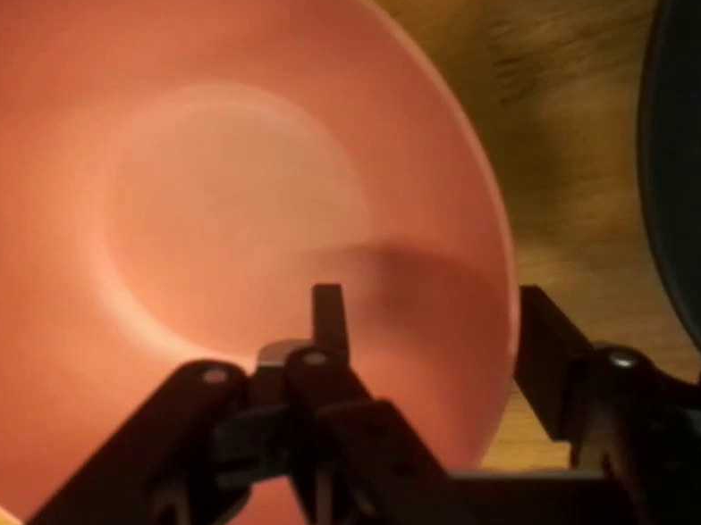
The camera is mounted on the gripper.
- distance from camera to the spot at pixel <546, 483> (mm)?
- Depth: 97 mm.
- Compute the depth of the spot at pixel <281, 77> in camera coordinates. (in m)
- Depth: 0.181 m.
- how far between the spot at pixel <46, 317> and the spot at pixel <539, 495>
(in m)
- Roughly 0.174 m.
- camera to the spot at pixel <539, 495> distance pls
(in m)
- Estimated at 0.094 m.
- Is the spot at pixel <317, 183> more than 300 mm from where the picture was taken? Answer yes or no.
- no
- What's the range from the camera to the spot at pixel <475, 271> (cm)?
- It's 16.4 cm away.
